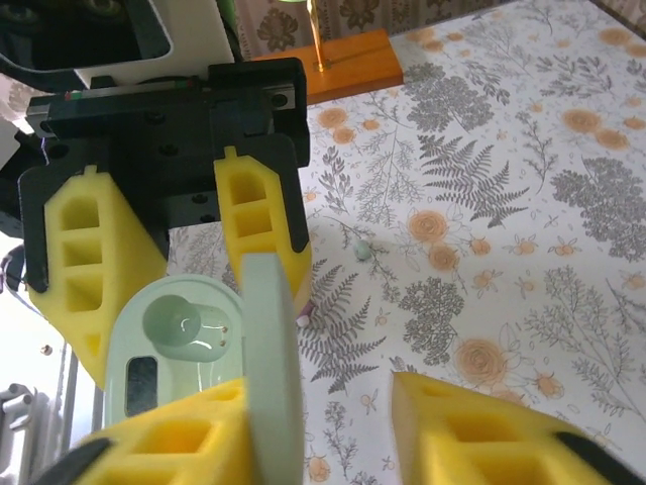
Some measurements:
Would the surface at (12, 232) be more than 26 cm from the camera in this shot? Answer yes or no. yes
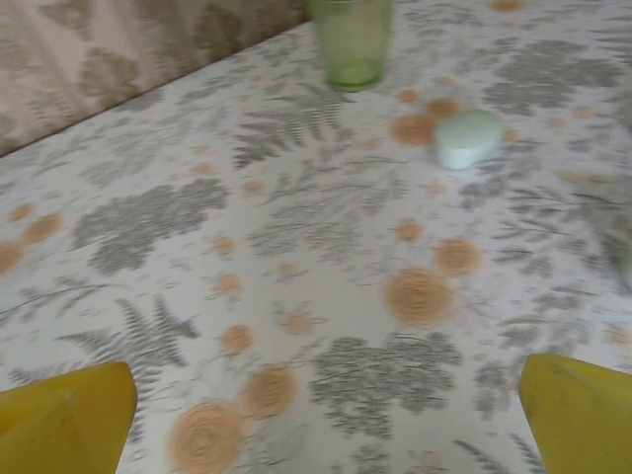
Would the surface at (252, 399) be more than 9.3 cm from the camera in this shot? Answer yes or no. yes
